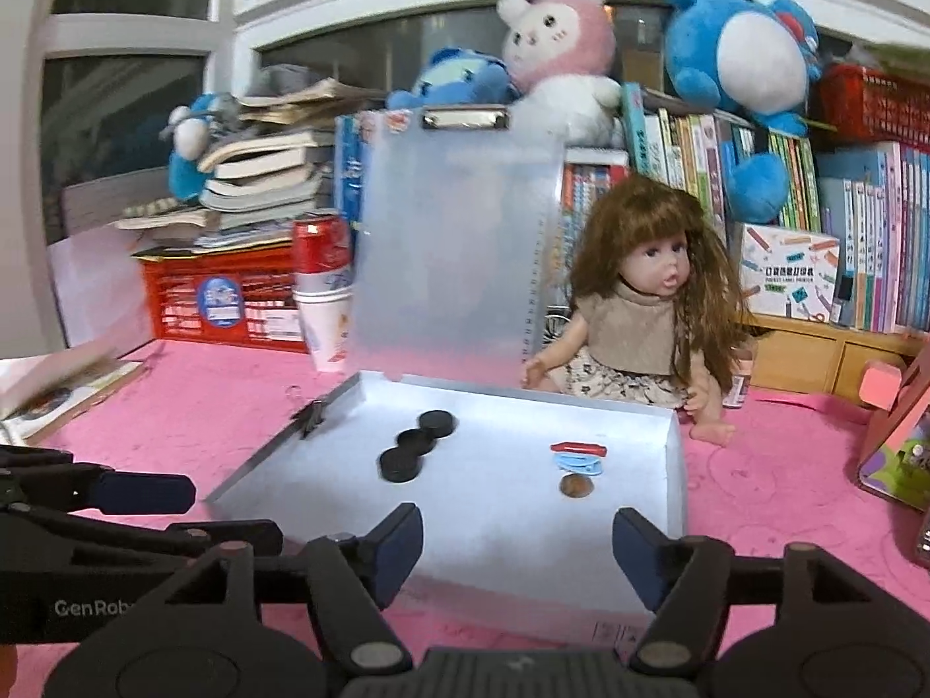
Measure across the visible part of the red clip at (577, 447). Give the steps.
Actual size: about 4.5 cm
Edges: (551, 445), (606, 451)
Apparent size = sqrt((606 - 551)^2 + (451 - 445)^2) = 55 px
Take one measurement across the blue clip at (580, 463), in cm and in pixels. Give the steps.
Actual size: about 3.6 cm
Edges: (554, 460), (601, 467)
Apparent size = sqrt((601 - 554)^2 + (467 - 460)^2) = 48 px
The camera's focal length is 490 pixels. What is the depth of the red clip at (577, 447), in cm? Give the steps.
Depth = focal length * actual size / apparent size = 490 * 4.5 / 55 = 40.1 cm
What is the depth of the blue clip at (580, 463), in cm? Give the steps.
Depth = focal length * actual size / apparent size = 490 * 3.6 / 48 = 36.8 cm
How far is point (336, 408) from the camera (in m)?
0.42
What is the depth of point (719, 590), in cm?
7.2
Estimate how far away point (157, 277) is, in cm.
61.4
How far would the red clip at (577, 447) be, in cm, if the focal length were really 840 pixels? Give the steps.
Depth = focal length * actual size / apparent size = 840 * 4.5 / 55 = 68.7 cm
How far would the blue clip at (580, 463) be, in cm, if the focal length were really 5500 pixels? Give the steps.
Depth = focal length * actual size / apparent size = 5500 * 3.6 / 48 = 412.5 cm
